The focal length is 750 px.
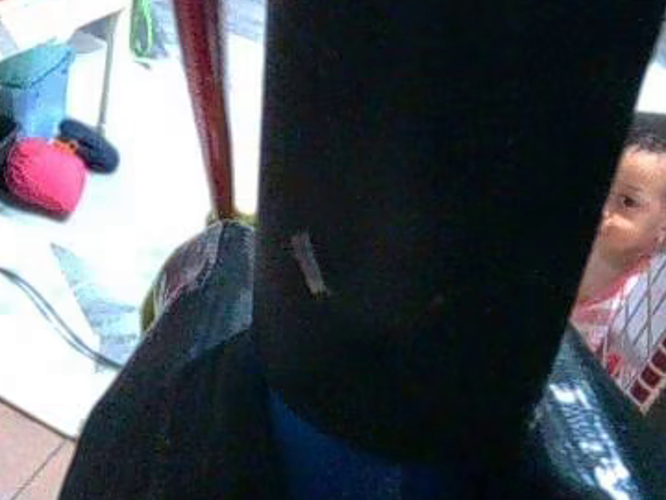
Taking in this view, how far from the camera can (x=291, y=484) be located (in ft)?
0.211

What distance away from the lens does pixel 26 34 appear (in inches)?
40.82

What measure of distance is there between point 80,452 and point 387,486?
2.5 cm

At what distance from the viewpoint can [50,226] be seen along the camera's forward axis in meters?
1.201

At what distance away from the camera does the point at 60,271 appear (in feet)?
3.718

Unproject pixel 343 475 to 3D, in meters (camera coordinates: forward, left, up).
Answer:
(0.061, -0.001, -0.018)

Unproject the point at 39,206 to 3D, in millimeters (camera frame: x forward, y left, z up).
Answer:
(1232, 495, 73)

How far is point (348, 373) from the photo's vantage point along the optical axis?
5.7 centimetres

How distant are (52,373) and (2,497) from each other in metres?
0.182

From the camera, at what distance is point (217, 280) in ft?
0.242

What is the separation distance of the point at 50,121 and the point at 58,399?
1.919ft

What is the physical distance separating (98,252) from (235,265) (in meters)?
1.163

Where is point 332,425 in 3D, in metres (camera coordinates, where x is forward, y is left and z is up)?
(0.060, 0.000, -0.014)

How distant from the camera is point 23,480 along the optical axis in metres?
0.871

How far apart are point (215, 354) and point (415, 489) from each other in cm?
2.0

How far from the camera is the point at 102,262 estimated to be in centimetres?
116.8

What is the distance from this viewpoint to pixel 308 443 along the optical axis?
62 mm
